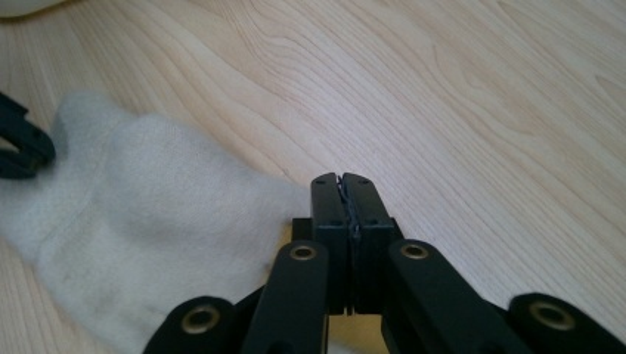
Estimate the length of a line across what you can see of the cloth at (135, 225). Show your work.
True size ≈ 9.3 cm
Edges: (75, 317), (197, 131)
Size in the image = √((197 − 75)² + (317 − 131)²) = 222 px
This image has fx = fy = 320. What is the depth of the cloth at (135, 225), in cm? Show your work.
Depth = focal length × true size / size in the image = 320 × 9.3 / 222 = 13.4 cm
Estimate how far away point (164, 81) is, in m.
0.19
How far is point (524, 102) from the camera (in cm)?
17.9
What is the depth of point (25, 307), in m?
0.14
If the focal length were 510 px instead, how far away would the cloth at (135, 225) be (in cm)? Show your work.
Depth = focal length × true size / size in the image = 510 × 9.3 / 222 = 21.4 cm
